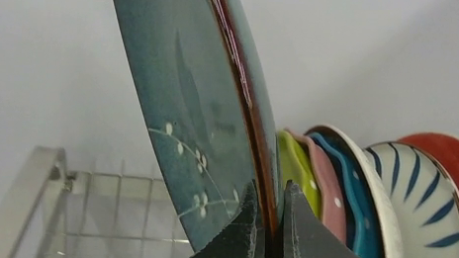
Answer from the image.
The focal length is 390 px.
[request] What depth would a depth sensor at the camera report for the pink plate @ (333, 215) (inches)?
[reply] 9.8
